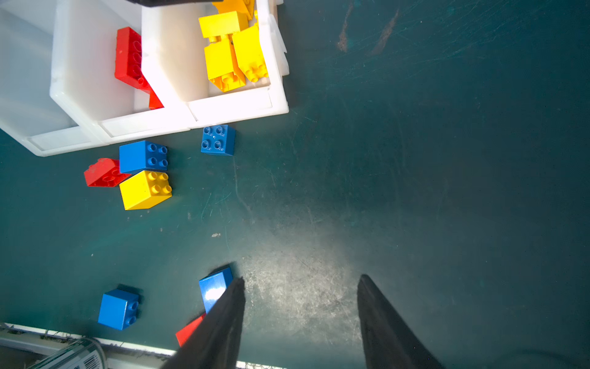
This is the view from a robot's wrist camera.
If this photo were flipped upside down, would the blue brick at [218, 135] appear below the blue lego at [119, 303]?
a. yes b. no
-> a
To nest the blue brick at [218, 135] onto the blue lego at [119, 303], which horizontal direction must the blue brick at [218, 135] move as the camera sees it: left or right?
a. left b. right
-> a
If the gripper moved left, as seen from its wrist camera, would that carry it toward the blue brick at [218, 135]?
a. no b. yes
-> b
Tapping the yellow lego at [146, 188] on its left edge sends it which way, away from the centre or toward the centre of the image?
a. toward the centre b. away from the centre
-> a
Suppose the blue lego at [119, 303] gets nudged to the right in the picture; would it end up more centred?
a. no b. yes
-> b
